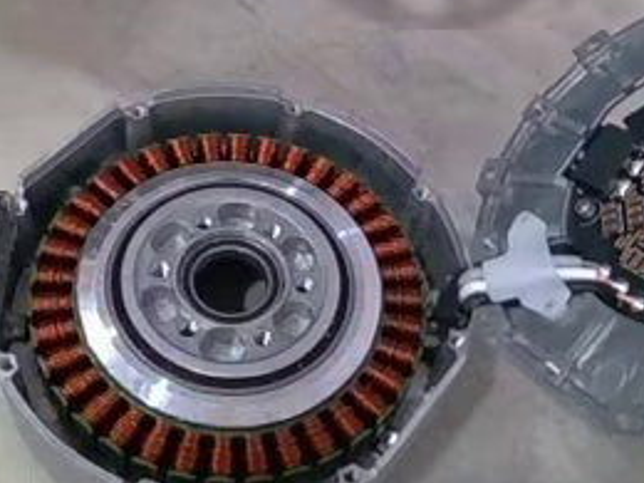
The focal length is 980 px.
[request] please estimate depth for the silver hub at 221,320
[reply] 18.8 cm.
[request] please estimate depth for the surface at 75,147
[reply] 20.2 cm.
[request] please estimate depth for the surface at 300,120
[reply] 21.4 cm.
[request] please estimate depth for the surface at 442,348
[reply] 19.3 cm.
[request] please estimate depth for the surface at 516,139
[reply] 20.0 cm.
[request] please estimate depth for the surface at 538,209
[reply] 18.9 cm.
